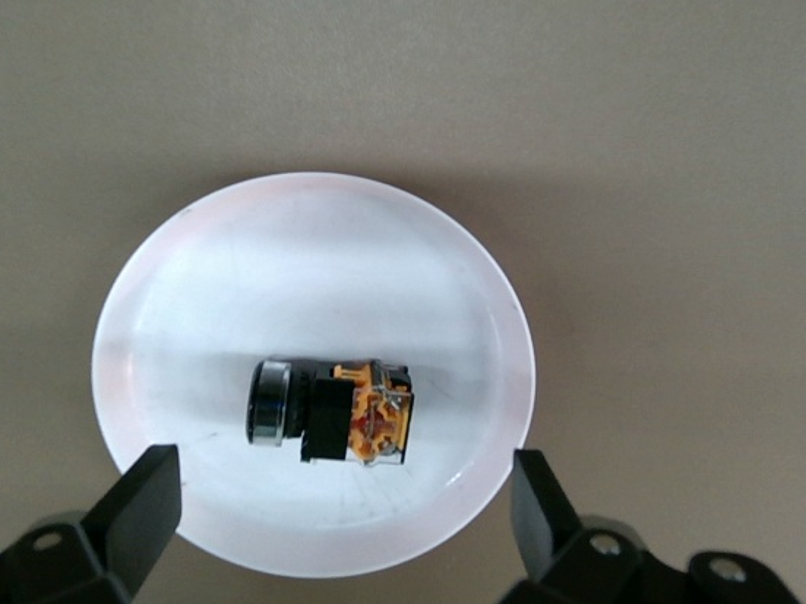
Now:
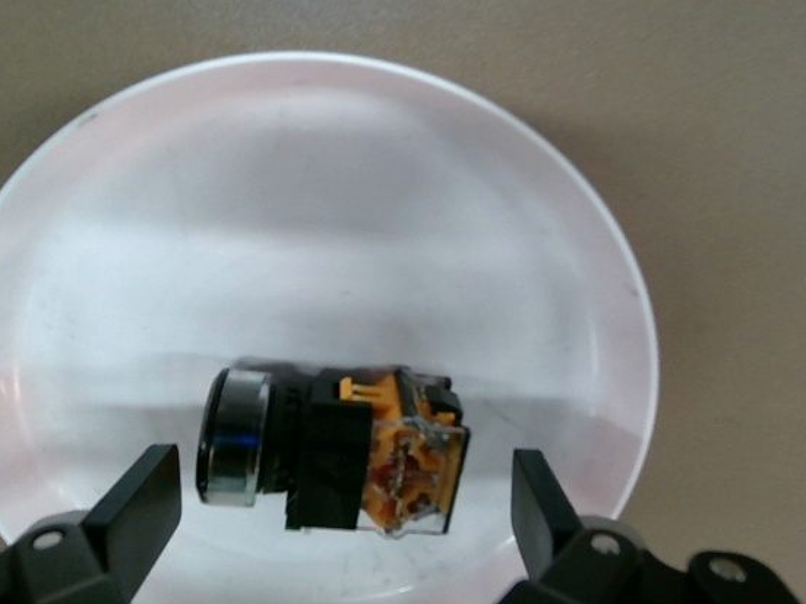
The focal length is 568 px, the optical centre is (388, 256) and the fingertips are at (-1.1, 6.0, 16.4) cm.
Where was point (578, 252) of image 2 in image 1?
[482, 282]
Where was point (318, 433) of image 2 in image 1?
[320, 400]
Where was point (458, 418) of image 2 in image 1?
[409, 389]
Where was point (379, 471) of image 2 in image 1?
[358, 421]
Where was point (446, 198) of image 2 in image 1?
[399, 250]
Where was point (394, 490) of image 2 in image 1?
[368, 435]
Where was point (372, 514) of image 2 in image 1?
[355, 450]
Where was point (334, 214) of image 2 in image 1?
[329, 262]
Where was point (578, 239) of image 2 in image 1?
[481, 274]
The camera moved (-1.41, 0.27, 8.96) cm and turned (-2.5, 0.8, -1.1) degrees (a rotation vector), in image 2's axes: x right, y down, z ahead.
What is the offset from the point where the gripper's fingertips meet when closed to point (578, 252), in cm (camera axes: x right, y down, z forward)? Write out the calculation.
Match in image 1: (482, 282)
Lens distortion: small
Without the rotation = (482, 282) rotated by (2.5, -0.8, 1.1) degrees = (473, 259)
Shift in x = 473 - 578 = -105 px
Pixels from centre = 473 - 388 = 85 px
Depth = (focal length × move right - pixels from centre × move ahead) / shift = (568 × (-1.41) - 85 × 8.96) / (-105) = (-800.88 - 761.6) / (-105) = -1562.48 / (-105) = 14.9 cm
Right of the camera = (x - centre x) × depth / focal length = (578 - 388) × 14.9 / 568 = 5.0 cm
Down from the camera = (y - centre y) × depth / focal length = (252 - 256) × 14.9 / 568 = -0.1 cm
Offset = (right, down, depth) - fingertips = (5.0, -0.1, 14.9) - (-1.1, 6.0, 16.4) = (6.1, -6.1, -1.5) cm
Between the fingers? no
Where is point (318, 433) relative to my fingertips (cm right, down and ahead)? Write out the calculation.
Match in image 1: (320, 400)
Lens distortion: small
Without the rotation = (320, 400) rotated by (2.5, -0.8, 1.1) degrees = (310, 373)
Shift in y = 373 - 433 = -60 px
Pixels from centre = 373 - 256 = 117 px
Depth = (focal length × move down - pixels from centre × move ahead) / shift = (568 × 0.27 - 117 × 8.96) / (-60) = (153.36 - 1048.32) / (-60) = -894.96 / (-60) = 14.9 cm
Right of the camera = (x - centre x) × depth / focal length = (318 - 388) × 14.9 / 568 = -1.8 cm
Down from the camera = (y - centre y) × depth / focal length = (433 - 256) × 14.9 / 568 = 4.6 cm
Offset = (right, down, depth) - fingertips = (-1.8, 4.6, 14.9) - (-1.1, 6.0, 16.4) = (-0.7, -1.4, -1.5) cm
Between the fingers? maybe
